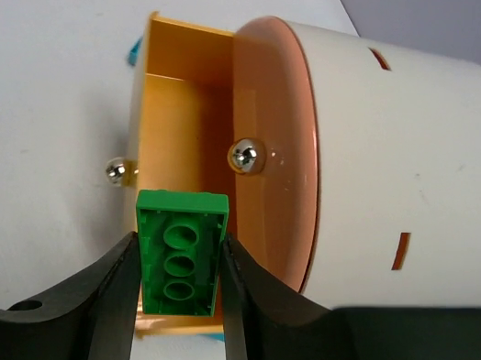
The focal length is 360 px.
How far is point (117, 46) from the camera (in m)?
0.430
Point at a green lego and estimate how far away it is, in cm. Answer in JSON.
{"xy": [181, 225], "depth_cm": 13.0}
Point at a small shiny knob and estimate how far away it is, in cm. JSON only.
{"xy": [246, 155], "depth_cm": 20.9}
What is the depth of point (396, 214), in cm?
18.8
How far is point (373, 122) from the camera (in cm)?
19.0
